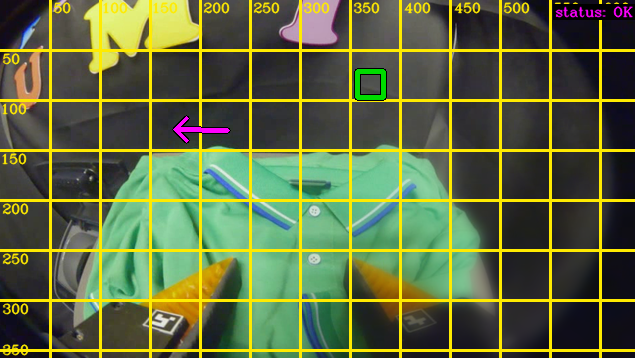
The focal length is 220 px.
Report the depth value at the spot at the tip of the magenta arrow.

51.8 cm.

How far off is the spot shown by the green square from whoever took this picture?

50.6 cm.

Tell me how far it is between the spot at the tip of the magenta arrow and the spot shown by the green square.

56.3 cm.

